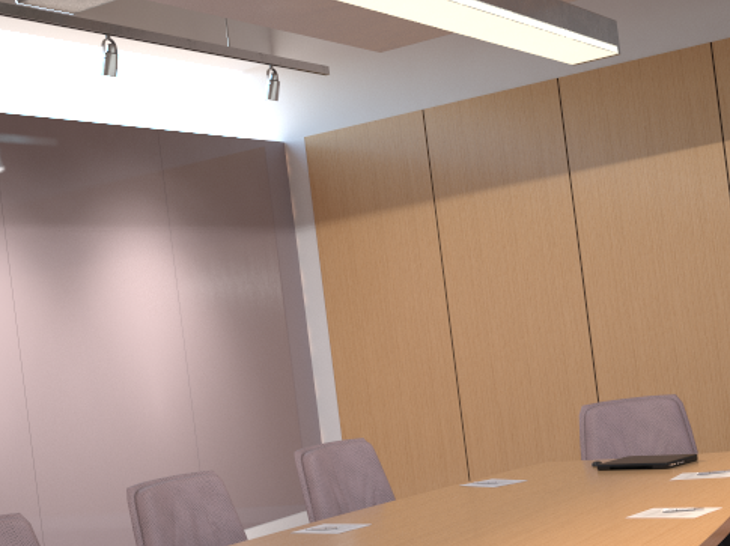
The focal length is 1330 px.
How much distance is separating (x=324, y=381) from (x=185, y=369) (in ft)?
5.23

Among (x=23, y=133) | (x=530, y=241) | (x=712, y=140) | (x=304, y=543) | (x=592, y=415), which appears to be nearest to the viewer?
(x=304, y=543)

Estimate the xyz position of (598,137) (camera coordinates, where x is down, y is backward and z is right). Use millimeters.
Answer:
(-929, -9333, 1605)

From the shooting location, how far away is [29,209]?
27.0 ft

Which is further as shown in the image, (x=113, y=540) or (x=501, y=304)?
(x=501, y=304)

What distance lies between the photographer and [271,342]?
10195 millimetres

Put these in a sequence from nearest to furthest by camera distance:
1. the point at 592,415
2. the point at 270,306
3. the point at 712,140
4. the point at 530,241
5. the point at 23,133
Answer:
the point at 592,415 → the point at 23,133 → the point at 712,140 → the point at 530,241 → the point at 270,306

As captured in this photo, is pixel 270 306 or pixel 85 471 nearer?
pixel 85 471

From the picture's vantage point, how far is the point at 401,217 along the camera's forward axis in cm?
1016

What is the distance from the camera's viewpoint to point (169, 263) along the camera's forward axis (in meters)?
9.29

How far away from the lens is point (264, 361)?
10081 mm

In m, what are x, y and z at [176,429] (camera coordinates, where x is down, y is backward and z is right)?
(1.08, -9.11, -1.30)

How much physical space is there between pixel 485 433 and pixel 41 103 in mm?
3940

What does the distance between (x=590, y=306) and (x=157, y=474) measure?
10.5 ft

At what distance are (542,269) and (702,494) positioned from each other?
17.5ft

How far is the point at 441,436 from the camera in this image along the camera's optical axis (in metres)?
10.0

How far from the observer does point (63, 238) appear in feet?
27.7

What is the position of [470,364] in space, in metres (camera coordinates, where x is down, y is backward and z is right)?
(0.68, -9.88, 0.78)

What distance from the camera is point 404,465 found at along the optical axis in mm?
10194

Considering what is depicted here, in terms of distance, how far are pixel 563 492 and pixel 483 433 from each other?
511 centimetres

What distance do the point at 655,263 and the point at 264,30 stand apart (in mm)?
3686

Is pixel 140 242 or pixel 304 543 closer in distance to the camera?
pixel 304 543

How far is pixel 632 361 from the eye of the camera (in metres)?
9.23
